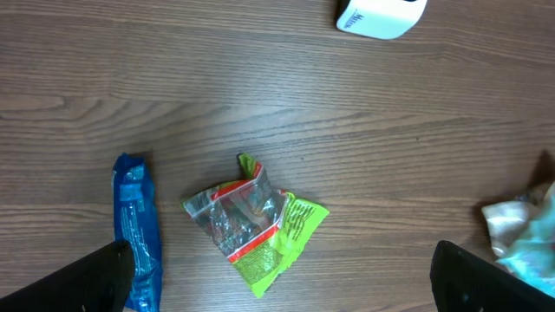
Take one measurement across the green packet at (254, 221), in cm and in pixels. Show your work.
Physical span ≈ 10.9 cm
Edge pixels: (220, 250), (290, 192)
Span in the image = sqrt((290 - 220)^2 + (250 - 192)^2) = 91 px
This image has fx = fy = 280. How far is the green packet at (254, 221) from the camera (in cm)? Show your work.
Distance = focal length * physical span / span in the image = 280 * 10.9 / 91 = 33.5 cm
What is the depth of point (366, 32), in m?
0.36
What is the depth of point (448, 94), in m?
0.41
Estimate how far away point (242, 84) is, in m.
0.35
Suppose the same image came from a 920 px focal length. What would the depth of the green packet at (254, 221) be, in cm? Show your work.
Distance = focal length * physical span / span in the image = 920 * 10.9 / 91 = 110.2 cm
